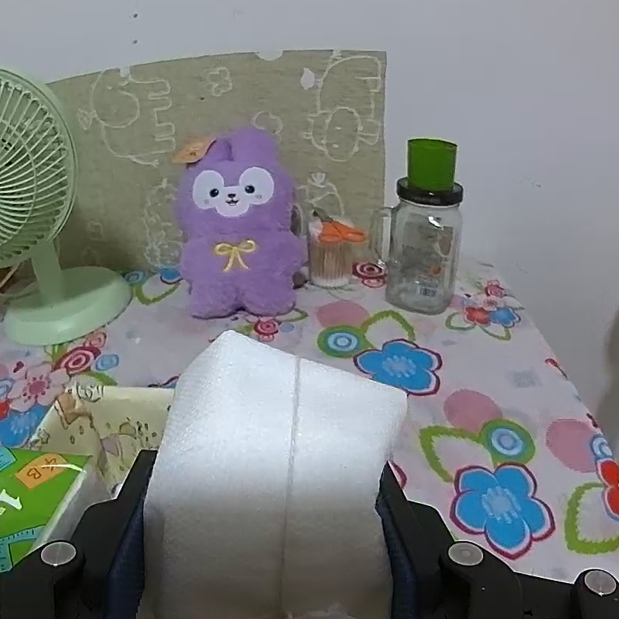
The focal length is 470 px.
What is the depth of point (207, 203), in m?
0.49
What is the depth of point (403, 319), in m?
0.49
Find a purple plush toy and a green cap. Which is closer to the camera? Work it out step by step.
Purple plush toy: at (241, 258), depth ≈ 48.7 cm
Green cap: at (432, 158), depth ≈ 41.2 cm
Compare the depths: 41.2 < 48.7
Closer: green cap
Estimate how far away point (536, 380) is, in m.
0.39
